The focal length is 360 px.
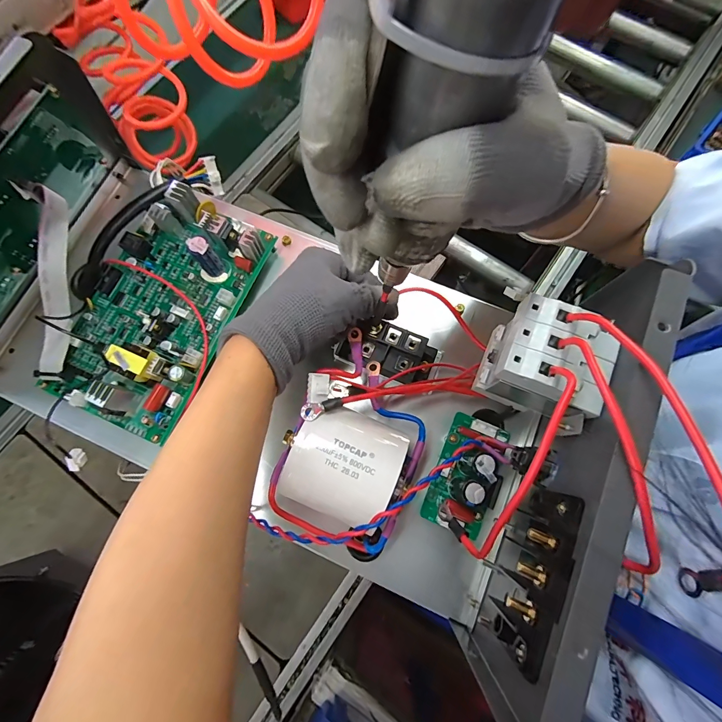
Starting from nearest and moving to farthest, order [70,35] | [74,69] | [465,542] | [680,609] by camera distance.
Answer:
[680,609] → [465,542] → [74,69] → [70,35]

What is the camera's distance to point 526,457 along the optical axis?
254 mm

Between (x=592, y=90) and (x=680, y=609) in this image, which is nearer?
(x=680, y=609)

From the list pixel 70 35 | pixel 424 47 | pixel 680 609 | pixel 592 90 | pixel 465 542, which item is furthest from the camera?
pixel 592 90

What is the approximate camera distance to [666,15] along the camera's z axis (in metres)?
0.913

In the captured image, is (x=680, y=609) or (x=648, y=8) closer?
(x=680, y=609)

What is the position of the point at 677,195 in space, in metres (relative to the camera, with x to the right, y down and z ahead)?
(0.220, -0.115, 0.252)

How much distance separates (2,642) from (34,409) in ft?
0.892

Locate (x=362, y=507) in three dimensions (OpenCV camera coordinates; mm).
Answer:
(1, 94, 233)

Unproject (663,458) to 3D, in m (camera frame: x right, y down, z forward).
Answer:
(0.161, 0.052, 0.193)

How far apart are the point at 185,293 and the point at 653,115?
1.053m

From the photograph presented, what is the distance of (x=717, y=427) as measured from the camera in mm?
180

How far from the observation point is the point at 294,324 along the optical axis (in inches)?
9.16

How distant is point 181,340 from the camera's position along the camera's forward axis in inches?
12.45

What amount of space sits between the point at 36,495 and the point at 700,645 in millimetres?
837

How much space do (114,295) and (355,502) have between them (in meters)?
0.281

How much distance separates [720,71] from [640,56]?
0.723 ft

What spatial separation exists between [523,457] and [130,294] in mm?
353

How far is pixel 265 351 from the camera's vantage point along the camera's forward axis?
0.215 metres

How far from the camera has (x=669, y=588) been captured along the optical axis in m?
0.169

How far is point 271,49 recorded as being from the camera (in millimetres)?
220

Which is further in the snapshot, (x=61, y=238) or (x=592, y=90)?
(x=592, y=90)

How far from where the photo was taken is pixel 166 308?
324 millimetres
